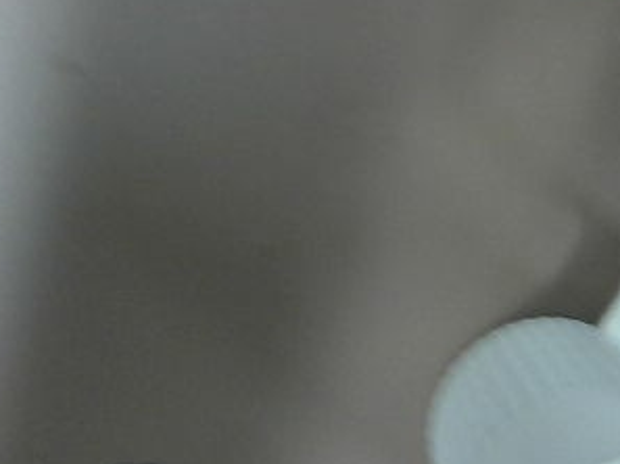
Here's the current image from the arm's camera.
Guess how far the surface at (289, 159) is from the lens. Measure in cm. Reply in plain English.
Roughly 29.2 centimeters.
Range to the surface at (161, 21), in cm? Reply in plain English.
Somewhere near 27.9 centimeters.
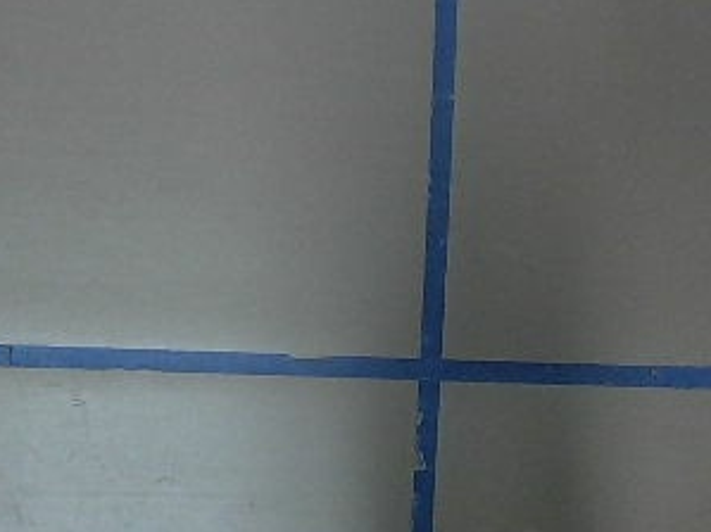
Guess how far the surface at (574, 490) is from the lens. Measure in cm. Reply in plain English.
Roughly 50.6 centimeters.
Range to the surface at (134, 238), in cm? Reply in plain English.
Somewhere near 49.5 centimeters.
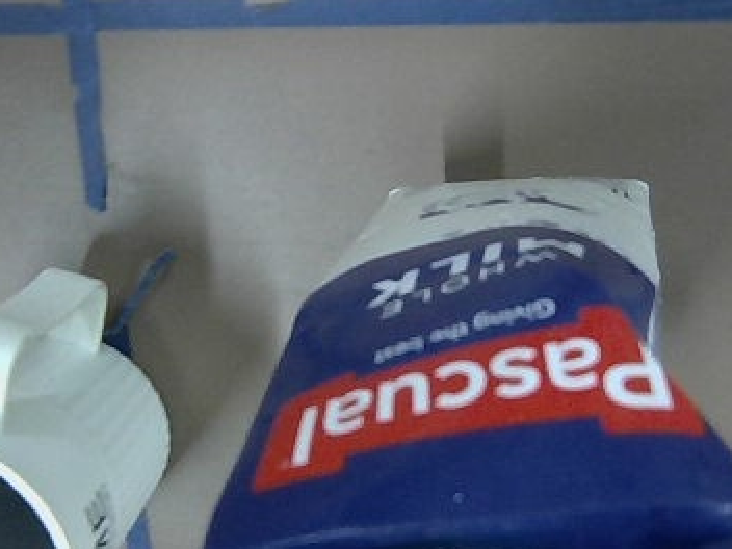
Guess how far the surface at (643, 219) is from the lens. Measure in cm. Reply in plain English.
Roughly 23.9 centimeters.
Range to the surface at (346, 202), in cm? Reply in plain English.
Somewhere near 32.7 centimeters.
